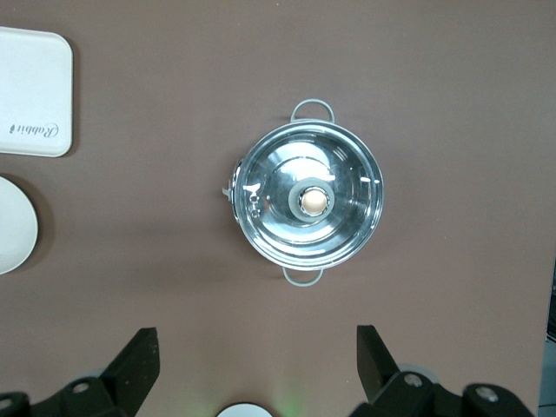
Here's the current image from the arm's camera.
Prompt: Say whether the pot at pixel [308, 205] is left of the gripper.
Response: no

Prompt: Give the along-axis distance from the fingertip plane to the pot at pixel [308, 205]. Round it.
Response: approximately 33 cm

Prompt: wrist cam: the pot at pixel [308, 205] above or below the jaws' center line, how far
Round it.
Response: up: 3 cm

